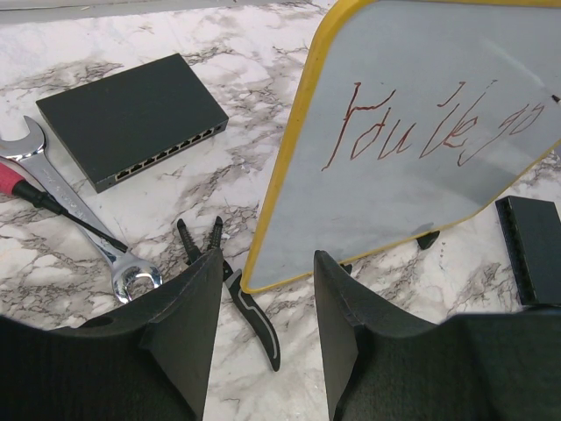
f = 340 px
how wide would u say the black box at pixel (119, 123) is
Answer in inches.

4.1 in

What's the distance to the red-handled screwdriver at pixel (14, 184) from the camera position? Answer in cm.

29.7 cm

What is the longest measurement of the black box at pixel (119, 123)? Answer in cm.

15.7 cm

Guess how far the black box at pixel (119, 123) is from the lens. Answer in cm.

34.4 cm

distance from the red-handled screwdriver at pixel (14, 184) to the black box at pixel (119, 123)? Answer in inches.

4.2 in

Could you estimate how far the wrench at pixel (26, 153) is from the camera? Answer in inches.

12.6 in

